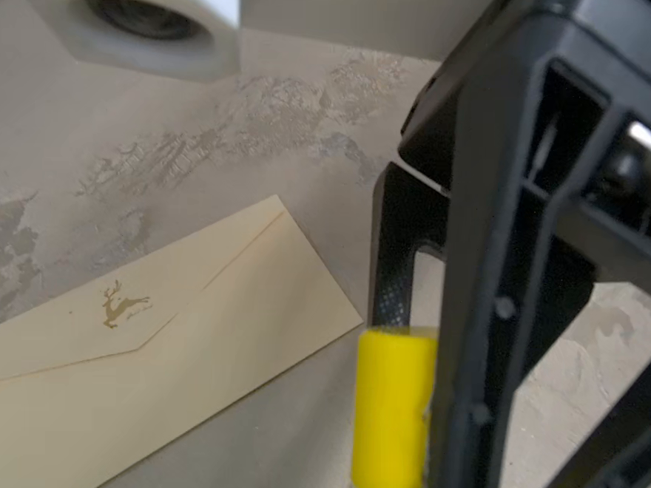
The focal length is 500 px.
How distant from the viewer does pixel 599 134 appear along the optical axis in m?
0.058

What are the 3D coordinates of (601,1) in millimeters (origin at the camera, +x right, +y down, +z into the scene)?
(35, -29, 59)

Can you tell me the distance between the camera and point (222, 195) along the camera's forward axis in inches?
13.96

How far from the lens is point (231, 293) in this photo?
1.013 ft

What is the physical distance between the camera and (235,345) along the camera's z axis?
28.9 centimetres

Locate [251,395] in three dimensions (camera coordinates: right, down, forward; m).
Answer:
(-0.036, 0.075, 0.271)

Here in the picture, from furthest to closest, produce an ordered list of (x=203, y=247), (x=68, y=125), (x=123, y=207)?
(x=68, y=125) → (x=123, y=207) → (x=203, y=247)

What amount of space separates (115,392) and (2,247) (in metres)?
0.129

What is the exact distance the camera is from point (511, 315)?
0.213ft

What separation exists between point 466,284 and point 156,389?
0.809ft

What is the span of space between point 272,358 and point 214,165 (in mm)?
150

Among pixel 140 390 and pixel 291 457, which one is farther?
pixel 140 390

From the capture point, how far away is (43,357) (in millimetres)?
298

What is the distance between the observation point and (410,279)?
12.1cm

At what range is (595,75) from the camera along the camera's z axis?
5.7 cm

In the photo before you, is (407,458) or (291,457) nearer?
(407,458)

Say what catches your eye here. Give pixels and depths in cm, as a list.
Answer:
- yellow cylindrical glue stick [390,424]: 7.7 cm

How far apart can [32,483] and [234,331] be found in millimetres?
110
